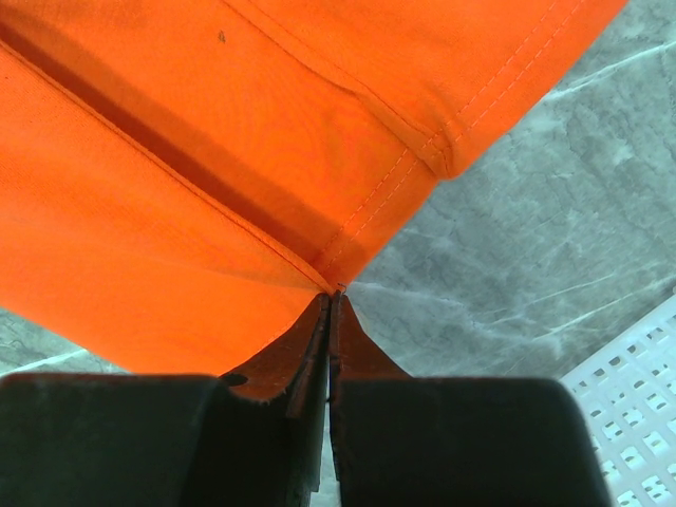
Query: Which is the far one, the surface at (602, 171) or the surface at (476, 153)?
Result: The surface at (602, 171)
Query: How far away does the surface at (359, 165) sit from the point where this was shot? Report lengths in inches.
Result: 5.9 in
Query: Let me know the depth of the surface at (342, 139). Report lengths in inches.
Result: 5.7 in
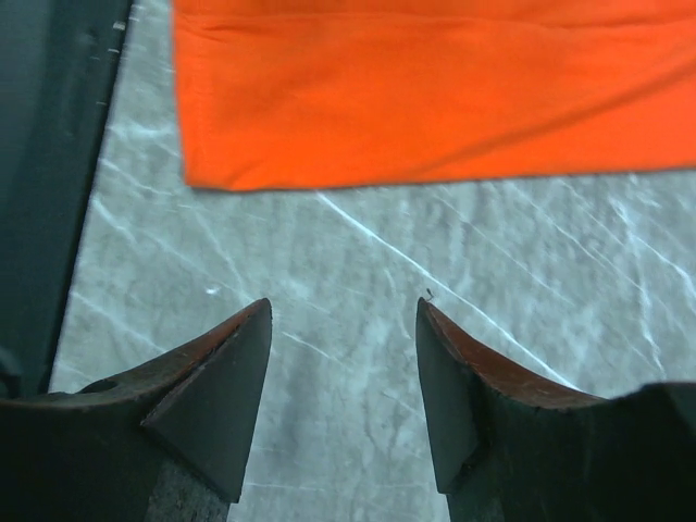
Query: How far away does the surface at (306, 431) sit from the point where this was shot? Report lengths in inches.
Result: 10.2 in
Query: Let me know the depth of the surface at (211, 214). Report lengths in inches.
Result: 9.5 in
